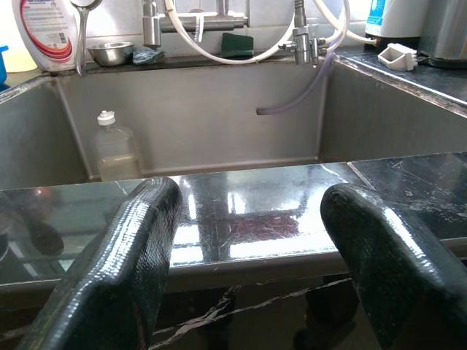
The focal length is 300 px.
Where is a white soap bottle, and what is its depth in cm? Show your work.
Position in the image: (117, 152)
Edge pixels: (96, 148), (134, 142)
Apparent size = sqrt((134 - 96)**2 + (148 - 142)**2) = 38 px
Physical size ~ 6.7 cm
Distance from the camera = focal length * physical size / apparent size = 300 * 6.7 / 38 = 52.9 cm
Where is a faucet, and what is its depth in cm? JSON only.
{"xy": [156, 23], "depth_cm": 36.2}
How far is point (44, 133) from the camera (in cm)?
48.7
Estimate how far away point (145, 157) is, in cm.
63.7
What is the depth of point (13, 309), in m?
0.125
